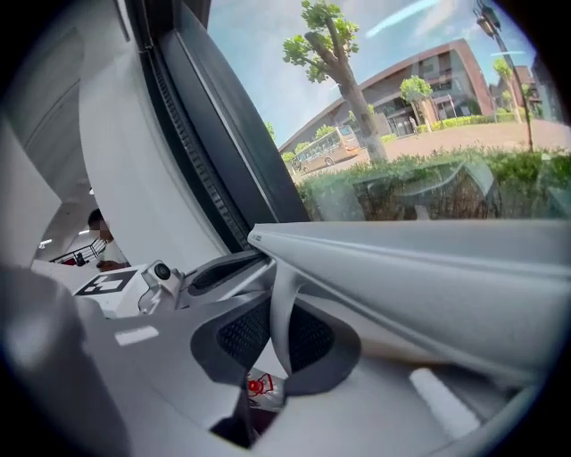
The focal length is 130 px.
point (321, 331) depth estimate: 6.5cm.
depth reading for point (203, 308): 6.5cm.
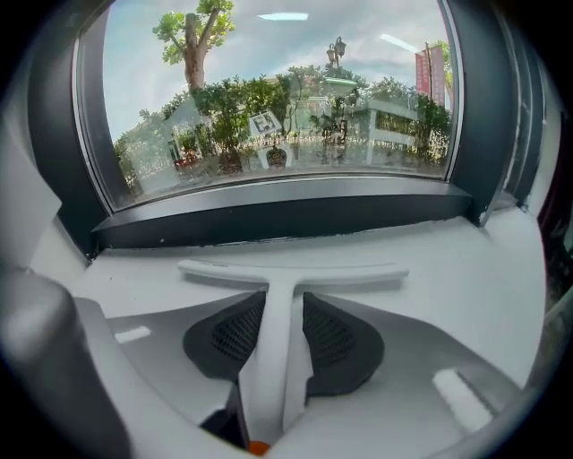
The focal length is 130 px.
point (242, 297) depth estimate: 9.3cm.
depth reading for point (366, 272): 10.8cm.
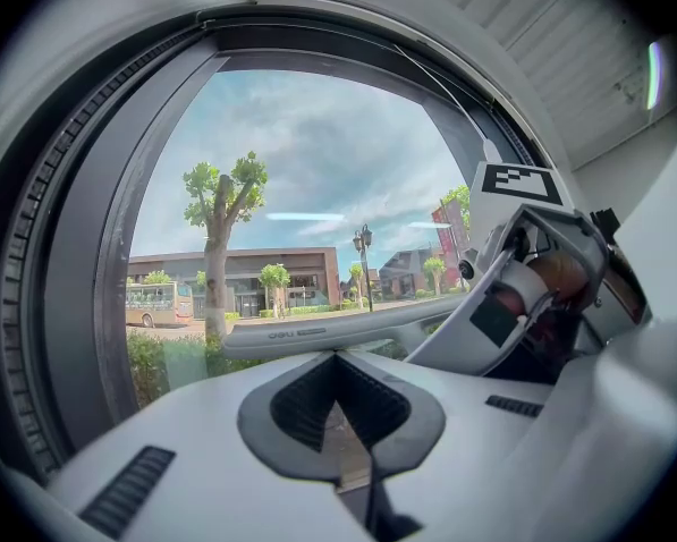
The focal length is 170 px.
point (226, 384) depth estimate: 6.0cm.
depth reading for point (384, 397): 6.4cm.
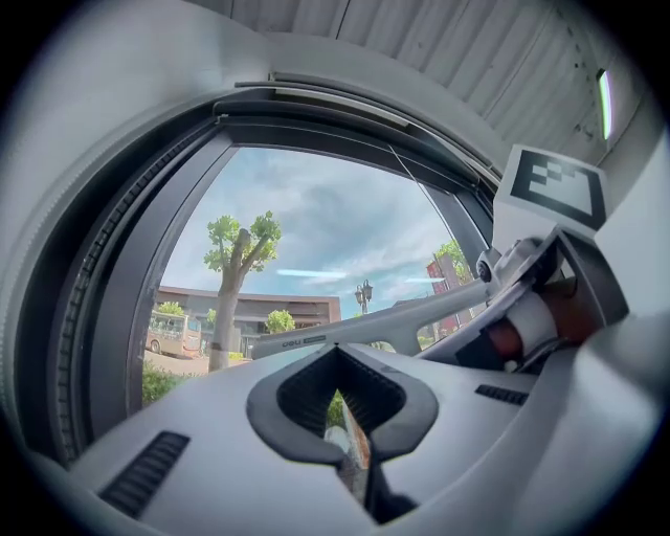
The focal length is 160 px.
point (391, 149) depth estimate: 31.8cm.
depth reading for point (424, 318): 11.3cm.
